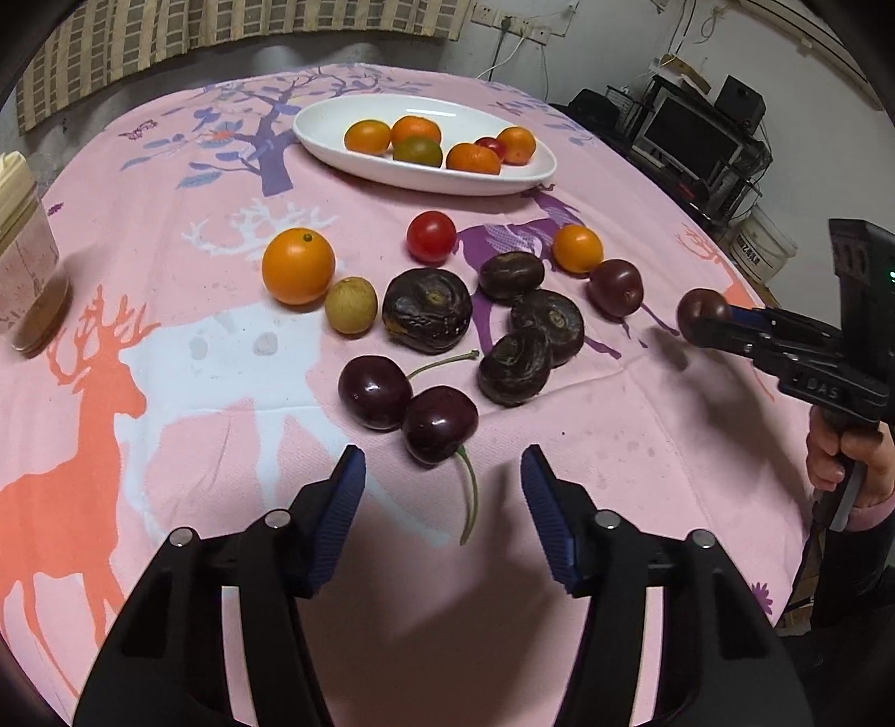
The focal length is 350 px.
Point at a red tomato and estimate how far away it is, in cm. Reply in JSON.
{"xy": [430, 233], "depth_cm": 18.4}
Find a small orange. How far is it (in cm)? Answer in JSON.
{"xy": [300, 261], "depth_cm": 14.0}
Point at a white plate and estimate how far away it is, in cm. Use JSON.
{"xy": [321, 124], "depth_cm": 26.5}
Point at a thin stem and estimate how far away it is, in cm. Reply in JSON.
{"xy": [470, 357], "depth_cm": 17.0}
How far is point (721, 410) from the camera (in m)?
0.193
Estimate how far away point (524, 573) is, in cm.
11.6
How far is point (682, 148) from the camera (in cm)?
98.1
